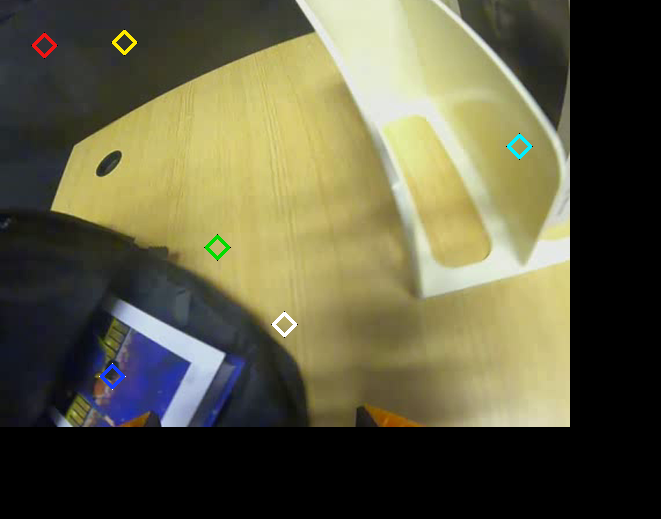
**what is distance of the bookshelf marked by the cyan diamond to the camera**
About 188 millimetres

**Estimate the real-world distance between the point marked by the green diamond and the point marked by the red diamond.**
About 476 millimetres

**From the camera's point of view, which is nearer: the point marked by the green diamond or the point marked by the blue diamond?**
The point marked by the blue diamond

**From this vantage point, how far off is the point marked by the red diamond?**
About 447 millimetres

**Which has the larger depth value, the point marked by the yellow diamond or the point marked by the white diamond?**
The point marked by the yellow diamond

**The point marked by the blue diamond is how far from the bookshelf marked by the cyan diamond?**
About 368 millimetres

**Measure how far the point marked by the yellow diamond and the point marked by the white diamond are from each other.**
About 528 millimetres

